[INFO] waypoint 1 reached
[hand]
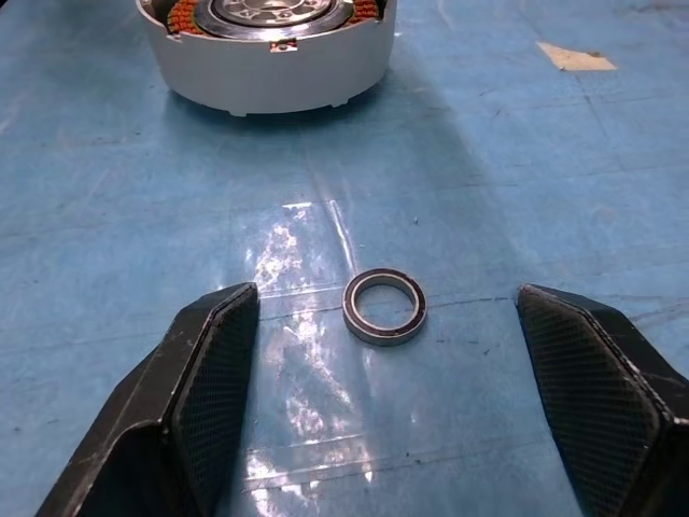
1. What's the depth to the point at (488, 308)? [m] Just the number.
0.104
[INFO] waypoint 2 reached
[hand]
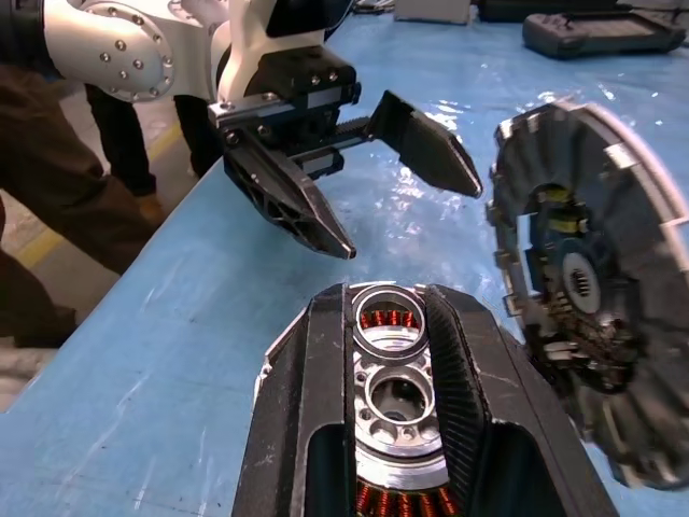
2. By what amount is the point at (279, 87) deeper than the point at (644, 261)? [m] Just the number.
0.109
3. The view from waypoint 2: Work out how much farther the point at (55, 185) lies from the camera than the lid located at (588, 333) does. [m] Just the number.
0.732
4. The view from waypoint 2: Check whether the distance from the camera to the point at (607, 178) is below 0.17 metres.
Yes
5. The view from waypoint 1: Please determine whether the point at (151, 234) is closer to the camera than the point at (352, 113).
Yes
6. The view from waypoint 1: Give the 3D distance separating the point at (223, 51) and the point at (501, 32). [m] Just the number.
0.132
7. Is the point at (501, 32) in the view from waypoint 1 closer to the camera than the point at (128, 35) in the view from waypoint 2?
Yes
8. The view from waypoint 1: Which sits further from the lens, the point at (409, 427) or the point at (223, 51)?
point at (223, 51)
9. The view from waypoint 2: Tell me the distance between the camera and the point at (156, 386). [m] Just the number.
0.173
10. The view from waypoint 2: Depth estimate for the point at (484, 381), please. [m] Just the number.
0.065
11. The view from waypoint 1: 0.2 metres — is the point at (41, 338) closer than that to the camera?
Yes
